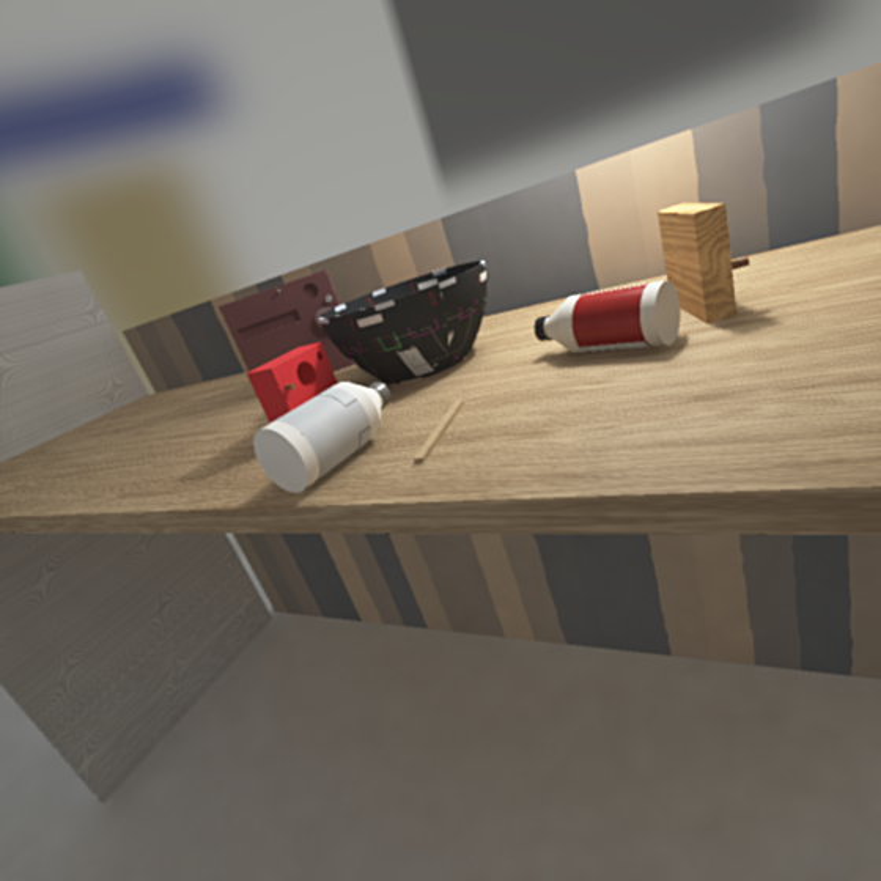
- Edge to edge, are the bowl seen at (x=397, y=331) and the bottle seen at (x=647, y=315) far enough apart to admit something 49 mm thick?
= yes
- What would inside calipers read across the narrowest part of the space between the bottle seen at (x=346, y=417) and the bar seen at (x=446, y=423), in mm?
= 64
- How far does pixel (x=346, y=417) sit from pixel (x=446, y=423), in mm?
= 99
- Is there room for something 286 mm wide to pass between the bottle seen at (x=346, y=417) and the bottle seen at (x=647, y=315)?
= no
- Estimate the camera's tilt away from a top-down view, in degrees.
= 69
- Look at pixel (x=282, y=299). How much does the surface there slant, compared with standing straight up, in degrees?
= 1
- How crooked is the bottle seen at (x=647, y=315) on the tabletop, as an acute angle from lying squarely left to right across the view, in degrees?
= 42
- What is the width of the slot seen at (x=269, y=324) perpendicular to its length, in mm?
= 21
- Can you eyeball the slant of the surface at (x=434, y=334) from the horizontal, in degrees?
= 64
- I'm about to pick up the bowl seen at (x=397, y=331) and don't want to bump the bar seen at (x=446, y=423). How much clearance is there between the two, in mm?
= 137
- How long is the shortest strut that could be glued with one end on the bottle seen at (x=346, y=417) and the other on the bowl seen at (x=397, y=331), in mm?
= 104
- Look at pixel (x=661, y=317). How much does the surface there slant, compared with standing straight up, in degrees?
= 0
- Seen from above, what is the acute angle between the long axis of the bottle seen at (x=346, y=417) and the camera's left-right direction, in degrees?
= 56
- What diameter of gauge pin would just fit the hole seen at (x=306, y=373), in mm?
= 33
